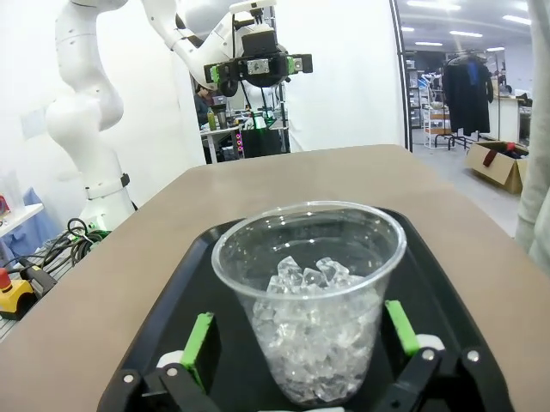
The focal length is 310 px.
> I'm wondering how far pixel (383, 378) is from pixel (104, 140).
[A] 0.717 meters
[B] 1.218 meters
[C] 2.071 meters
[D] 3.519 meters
[A]
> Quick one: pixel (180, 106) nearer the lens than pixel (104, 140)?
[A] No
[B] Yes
[A]
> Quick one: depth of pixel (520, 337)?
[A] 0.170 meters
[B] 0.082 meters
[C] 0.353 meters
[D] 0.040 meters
[A]
